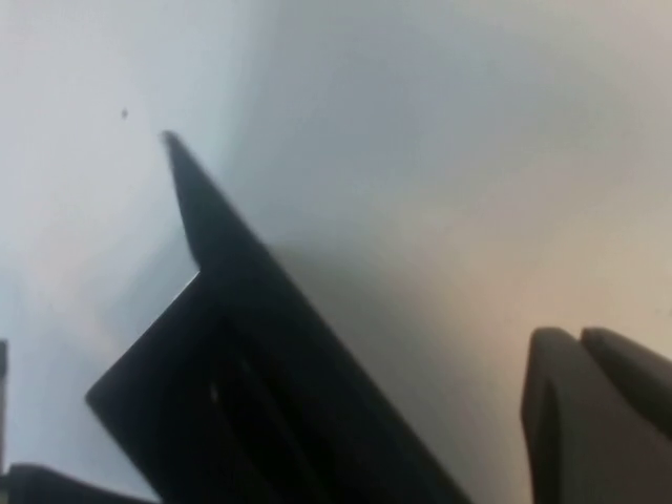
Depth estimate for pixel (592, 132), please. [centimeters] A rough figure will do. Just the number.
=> 21
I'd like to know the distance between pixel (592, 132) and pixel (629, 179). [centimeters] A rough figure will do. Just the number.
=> 2
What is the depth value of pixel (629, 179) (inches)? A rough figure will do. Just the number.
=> 8
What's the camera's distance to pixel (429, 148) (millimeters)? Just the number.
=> 232
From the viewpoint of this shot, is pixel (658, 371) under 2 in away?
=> no
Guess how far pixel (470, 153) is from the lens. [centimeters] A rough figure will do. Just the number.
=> 23
